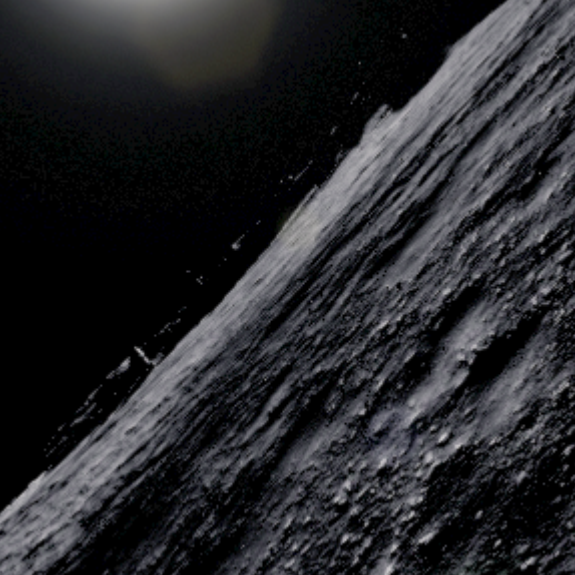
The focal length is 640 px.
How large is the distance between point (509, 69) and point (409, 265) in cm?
434

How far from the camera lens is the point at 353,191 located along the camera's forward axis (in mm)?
15700

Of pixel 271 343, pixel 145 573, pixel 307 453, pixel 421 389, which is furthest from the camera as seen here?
pixel 271 343

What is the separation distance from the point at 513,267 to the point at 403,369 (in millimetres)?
1192

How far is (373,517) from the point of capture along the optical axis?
3.86m

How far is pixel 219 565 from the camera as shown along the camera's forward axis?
5.86 meters

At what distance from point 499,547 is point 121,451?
56.3 ft

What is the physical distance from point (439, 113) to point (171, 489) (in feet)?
27.2

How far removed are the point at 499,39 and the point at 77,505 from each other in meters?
15.5

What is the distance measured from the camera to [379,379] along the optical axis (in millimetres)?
5312

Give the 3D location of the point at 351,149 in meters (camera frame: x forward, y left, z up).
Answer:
(40.84, -4.21, 8.65)

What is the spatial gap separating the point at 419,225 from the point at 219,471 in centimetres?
398

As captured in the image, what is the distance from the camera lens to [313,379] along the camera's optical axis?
7.10 m

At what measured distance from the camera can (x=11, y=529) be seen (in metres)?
25.5

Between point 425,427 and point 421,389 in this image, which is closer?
point 425,427

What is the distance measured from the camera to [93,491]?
668 inches

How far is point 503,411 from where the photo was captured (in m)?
3.34

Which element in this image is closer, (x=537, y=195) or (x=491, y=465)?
(x=491, y=465)

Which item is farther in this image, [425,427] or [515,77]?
[515,77]

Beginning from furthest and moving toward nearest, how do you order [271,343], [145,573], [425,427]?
[271,343] → [145,573] → [425,427]

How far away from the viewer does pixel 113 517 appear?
12.2 metres

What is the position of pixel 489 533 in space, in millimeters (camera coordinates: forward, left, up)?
(2791, -923, -1122)

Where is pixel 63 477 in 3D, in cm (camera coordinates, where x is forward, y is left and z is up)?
(2600, 882, -765)
